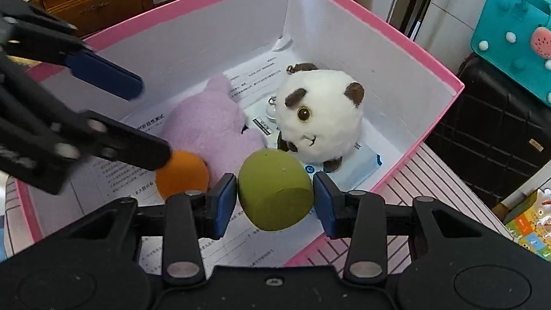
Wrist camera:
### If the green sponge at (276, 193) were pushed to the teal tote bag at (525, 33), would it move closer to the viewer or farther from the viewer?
farther

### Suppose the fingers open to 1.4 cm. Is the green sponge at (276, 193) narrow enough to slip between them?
Nope.

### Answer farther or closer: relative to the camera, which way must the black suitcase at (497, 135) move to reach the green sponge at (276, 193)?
closer

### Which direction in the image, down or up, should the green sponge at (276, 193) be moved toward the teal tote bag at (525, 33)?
up

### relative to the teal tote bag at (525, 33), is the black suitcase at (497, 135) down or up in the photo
down

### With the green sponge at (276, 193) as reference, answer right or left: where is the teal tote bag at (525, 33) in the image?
right

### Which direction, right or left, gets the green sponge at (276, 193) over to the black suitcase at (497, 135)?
right

